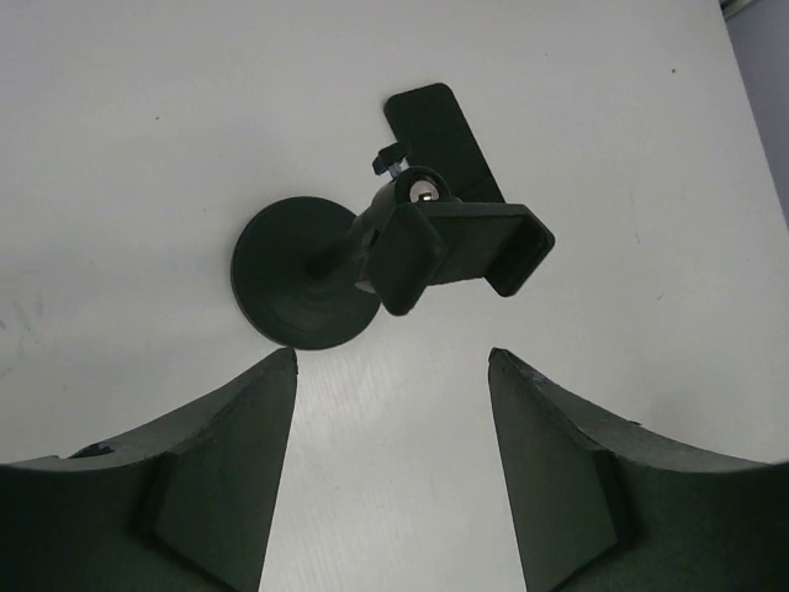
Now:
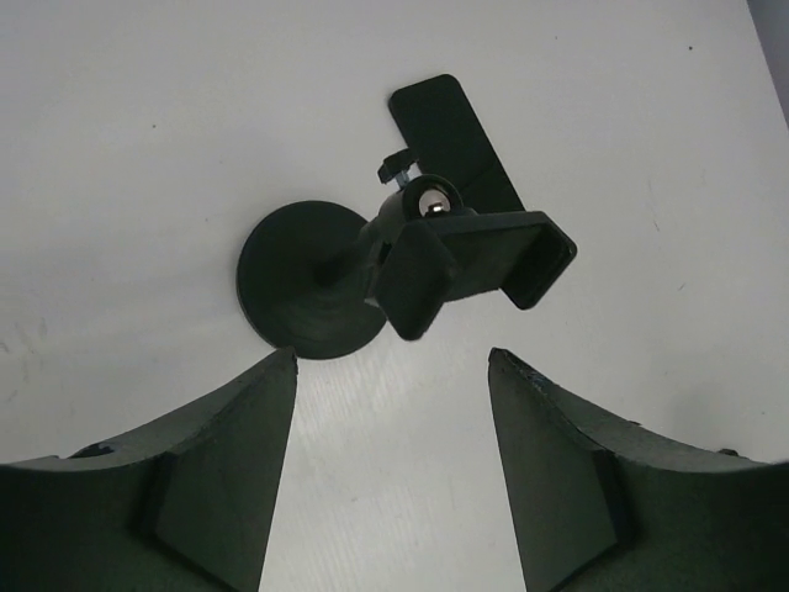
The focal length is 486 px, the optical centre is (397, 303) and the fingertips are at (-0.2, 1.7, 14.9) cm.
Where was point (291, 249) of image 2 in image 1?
[285, 242]
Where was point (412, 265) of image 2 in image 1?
[399, 244]
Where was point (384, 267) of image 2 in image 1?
[375, 248]
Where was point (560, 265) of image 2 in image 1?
[538, 255]
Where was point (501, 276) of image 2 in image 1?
[484, 265]
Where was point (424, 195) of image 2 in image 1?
[415, 185]
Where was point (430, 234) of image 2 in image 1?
[419, 215]
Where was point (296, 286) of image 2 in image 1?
[289, 278]
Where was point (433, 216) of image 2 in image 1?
[422, 202]
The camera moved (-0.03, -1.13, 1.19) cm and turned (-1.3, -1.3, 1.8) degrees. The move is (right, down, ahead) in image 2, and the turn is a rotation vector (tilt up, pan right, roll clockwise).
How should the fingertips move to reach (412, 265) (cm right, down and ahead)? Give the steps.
In image 1: (399, 244)
Lens distortion: small
Corrected for the turn = (399, 244) rotated by (1.3, 1.3, -1.8) degrees = (408, 233)
Shift in y = 233 - 265 = -32 px
Pixels from centre = 233 - 303 = -70 px
Depth = (focal length * move down - pixels from centre * move ahead) / shift = (486 * (-1.13) - (-70) * 1.19) / (-32) = (-549.18 - (-83.3)) / (-32) = -465.88 / (-32) = 14.6 cm
Right of the camera = (x - centre x) * depth / focal length = (412 - 397) * 14.6 / 486 = 0.5 cm
Down from the camera = (y - centre y) * depth / focal length = (265 - 303) * 14.6 / 486 = -1.1 cm
Offset = (right, down, depth) - fingertips = (0.5, -1.1, 14.6) - (-0.2, 1.7, 14.9) = (0.7, -2.8, -0.3) cm
Would the fingertips close on that exact spot? no
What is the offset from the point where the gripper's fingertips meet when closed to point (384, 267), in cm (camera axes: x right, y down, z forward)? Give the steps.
In image 1: (375, 248)
Lens distortion: small
Corrected for the turn = (375, 248) rotated by (1.3, 1.3, -1.8) degrees = (384, 237)
Shift in y = 237 - 267 = -30 px
Pixels from centre = 237 - 303 = -66 px
Depth = (focal length * move down - pixels from centre * move ahead) / shift = (486 * (-1.13) - (-66) * 1.19) / (-30) = (-549.18 - (-78.54)) / (-30) = -470.64 / (-30) = 15.7 cm
Right of the camera = (x - centre x) * depth / focal length = (384 - 397) * 15.7 / 486 = -0.4 cm
Down from the camera = (y - centre y) * depth / focal length = (267 - 303) * 15.7 / 486 = -1.2 cm
Offset = (right, down, depth) - fingertips = (-0.4, -1.2, 15.7) - (-0.2, 1.7, 14.9) = (-0.2, -2.9, 0.8) cm
Would the fingertips close on that exact spot? no
